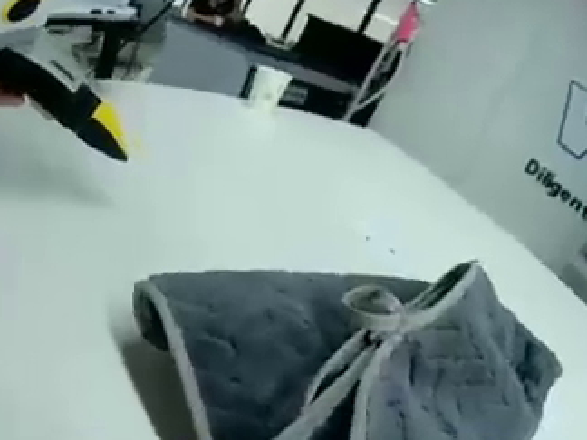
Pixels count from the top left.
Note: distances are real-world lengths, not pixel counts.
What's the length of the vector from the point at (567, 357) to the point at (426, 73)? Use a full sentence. The estimated distance from the point at (426, 73) to the point at (567, 357) is 8.1 ft.
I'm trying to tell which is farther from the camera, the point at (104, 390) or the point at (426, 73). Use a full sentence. Between the point at (104, 390) and the point at (426, 73), the more distant from the lens is the point at (426, 73).
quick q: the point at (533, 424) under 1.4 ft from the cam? yes
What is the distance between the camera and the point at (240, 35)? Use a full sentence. Relative to the camera, the point at (240, 35) sits at a depth of 8.0 ft.
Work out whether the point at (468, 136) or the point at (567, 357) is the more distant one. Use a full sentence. Seen from the camera, of the point at (468, 136) and the point at (567, 357) the further one is the point at (468, 136).
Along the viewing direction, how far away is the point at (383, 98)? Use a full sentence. From where the picture was taken, the point at (383, 98) is about 8.8 ft away.
